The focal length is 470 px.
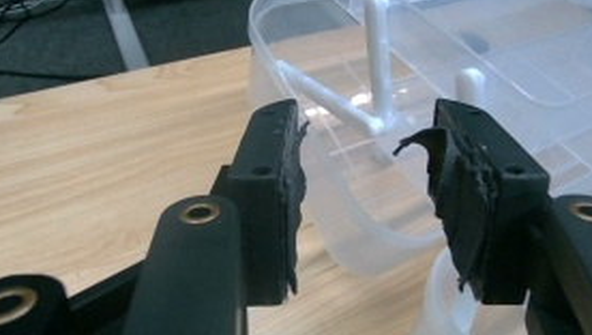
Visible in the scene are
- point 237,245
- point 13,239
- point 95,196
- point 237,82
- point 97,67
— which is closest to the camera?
point 237,245

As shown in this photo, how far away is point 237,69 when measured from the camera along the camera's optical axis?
1.537 ft

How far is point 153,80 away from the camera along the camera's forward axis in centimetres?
44.8

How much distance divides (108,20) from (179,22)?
0.236 metres

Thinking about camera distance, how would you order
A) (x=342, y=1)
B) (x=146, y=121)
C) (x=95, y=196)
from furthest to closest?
(x=146, y=121) > (x=95, y=196) > (x=342, y=1)

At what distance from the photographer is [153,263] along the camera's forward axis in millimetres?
65

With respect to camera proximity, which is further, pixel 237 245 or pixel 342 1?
pixel 342 1

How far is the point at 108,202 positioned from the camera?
35.1 centimetres

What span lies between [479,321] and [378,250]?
0.355 feet

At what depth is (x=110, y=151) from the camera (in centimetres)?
38.3

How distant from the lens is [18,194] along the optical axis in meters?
0.350

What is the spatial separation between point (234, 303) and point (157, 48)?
5.368 feet

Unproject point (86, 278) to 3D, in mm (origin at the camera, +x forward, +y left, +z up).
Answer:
(310, 132, -70)

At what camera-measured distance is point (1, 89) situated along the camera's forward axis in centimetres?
137.9

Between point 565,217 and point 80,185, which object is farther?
point 80,185

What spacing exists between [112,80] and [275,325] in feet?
0.918

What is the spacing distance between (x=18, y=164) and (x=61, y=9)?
1.535 metres

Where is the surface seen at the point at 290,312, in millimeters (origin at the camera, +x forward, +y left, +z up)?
(303, 3, -92)

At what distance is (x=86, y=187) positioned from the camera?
14.10 inches

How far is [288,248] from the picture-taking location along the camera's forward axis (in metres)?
0.085

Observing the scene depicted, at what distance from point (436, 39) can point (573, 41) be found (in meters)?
0.157

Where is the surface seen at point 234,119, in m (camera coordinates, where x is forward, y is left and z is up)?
(0.420, 0.054, 0.043)

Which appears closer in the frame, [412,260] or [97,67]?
[412,260]
